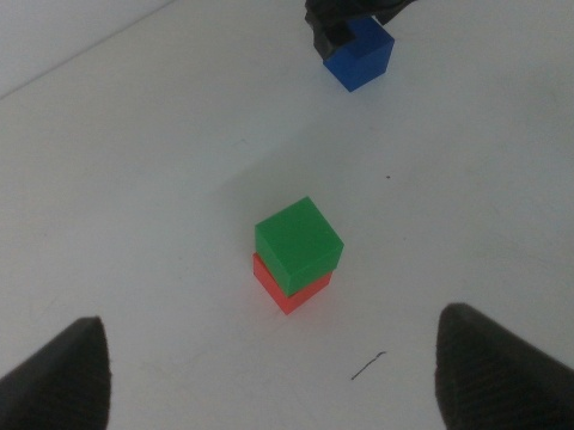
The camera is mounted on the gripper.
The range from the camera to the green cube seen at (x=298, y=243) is 40 centimetres.
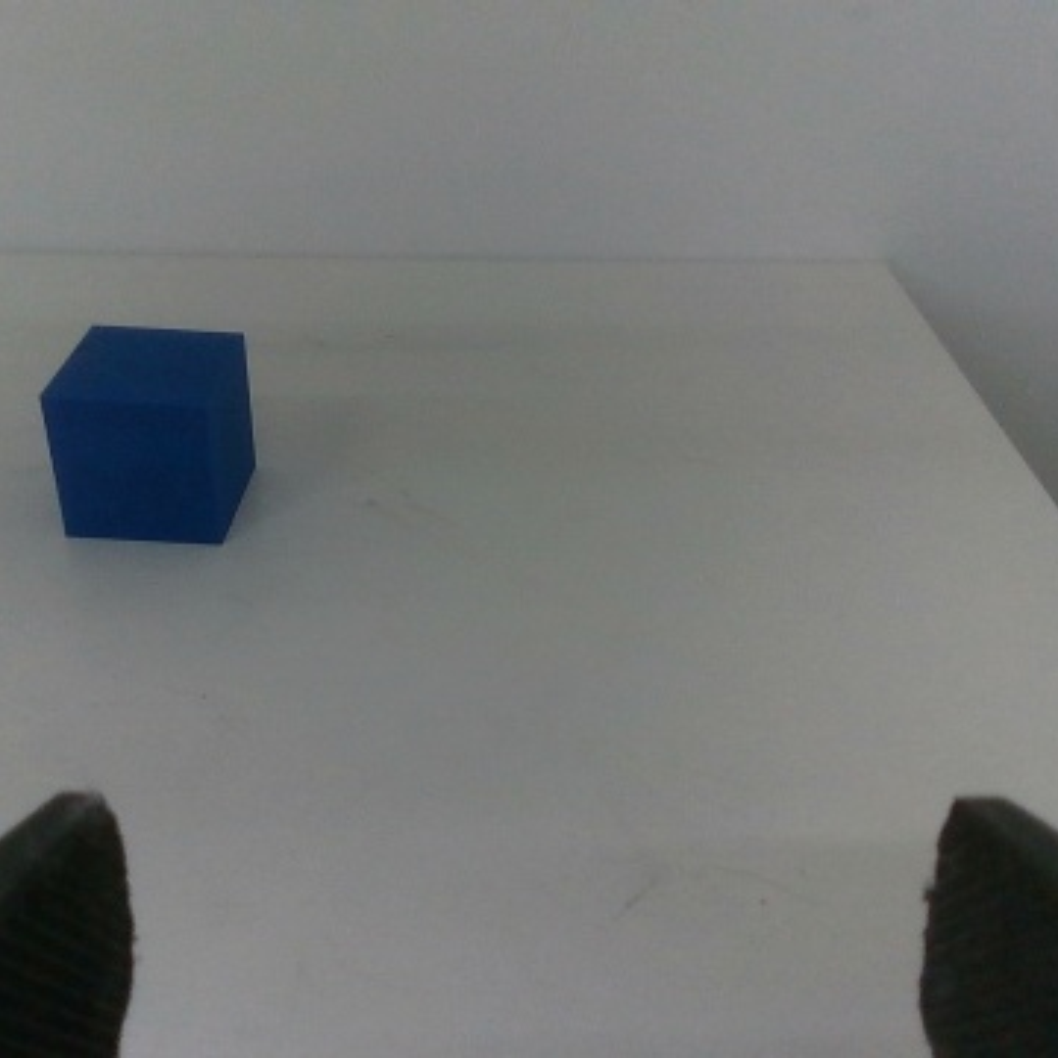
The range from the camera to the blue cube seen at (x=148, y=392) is 41 centimetres.
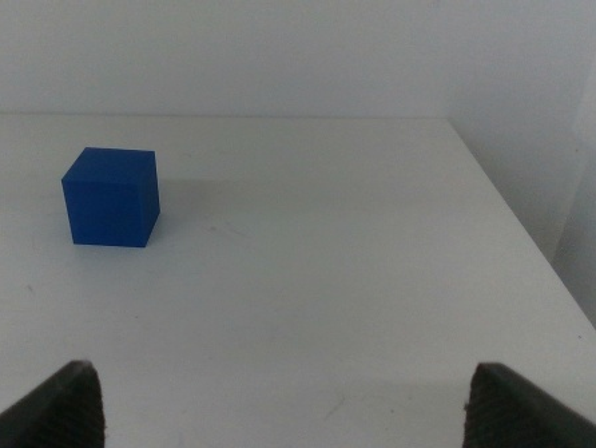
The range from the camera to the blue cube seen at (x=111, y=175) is 40 centimetres.
